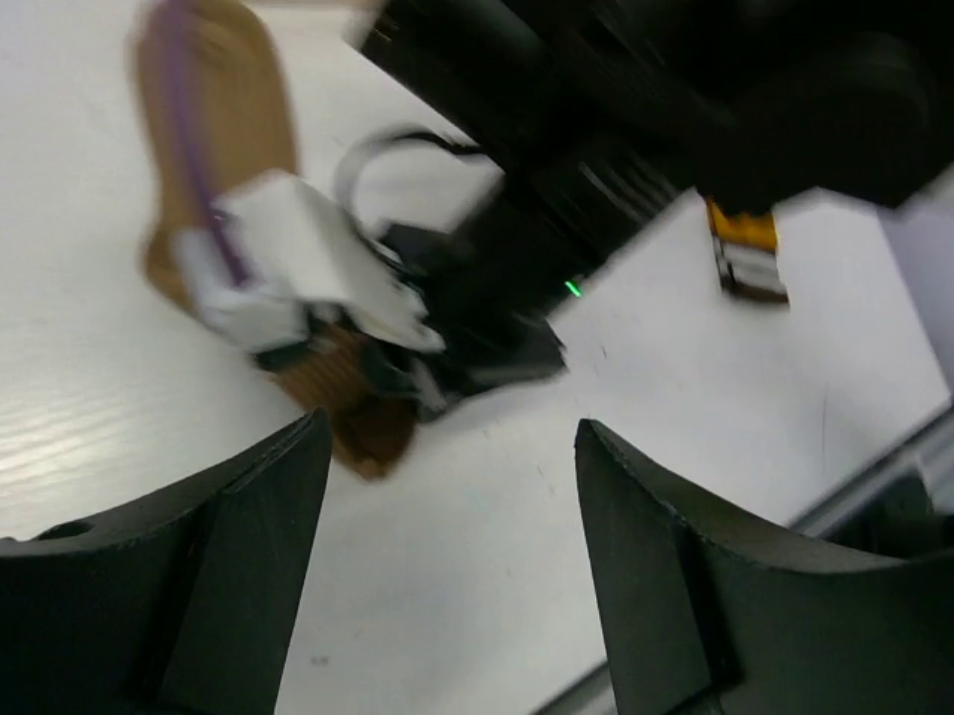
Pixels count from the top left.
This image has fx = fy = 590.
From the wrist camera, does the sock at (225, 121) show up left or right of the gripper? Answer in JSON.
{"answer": "left"}
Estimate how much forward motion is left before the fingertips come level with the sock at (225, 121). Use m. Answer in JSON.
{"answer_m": 0.221}
